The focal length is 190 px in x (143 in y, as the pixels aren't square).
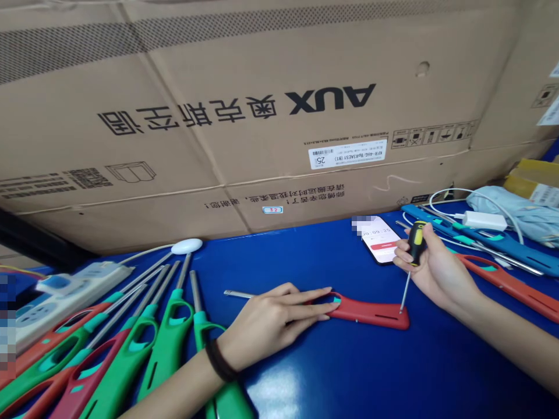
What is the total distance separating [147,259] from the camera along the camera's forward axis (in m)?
0.468

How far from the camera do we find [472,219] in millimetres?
321

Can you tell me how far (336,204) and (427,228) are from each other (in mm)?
214

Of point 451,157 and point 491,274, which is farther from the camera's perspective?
point 451,157

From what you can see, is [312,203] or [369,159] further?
[312,203]

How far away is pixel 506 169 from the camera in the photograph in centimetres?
36.9

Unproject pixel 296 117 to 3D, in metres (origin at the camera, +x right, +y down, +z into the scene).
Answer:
(0.031, -0.184, 0.283)

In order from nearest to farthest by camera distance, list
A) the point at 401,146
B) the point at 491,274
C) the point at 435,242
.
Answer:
the point at 435,242
the point at 491,274
the point at 401,146

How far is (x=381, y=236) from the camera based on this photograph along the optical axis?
0.352 metres

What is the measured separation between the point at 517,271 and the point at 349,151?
376 millimetres

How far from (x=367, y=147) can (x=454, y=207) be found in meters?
0.398

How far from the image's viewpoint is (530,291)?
0.189 metres

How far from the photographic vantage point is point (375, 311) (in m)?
0.223

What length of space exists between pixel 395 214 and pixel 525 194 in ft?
0.878

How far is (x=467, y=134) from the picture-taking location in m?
0.297

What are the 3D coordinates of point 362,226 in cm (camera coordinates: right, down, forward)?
(19.1, 5.2, 39.0)

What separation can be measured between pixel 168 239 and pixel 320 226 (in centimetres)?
35.0

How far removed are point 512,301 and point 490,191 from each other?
0.318 metres

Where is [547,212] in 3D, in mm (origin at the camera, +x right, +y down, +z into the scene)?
(489, 7, 255)

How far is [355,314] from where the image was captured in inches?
8.97

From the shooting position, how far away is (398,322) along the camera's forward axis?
20.5 cm

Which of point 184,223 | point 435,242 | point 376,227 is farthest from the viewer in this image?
point 184,223

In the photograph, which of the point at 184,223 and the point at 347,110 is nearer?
the point at 347,110
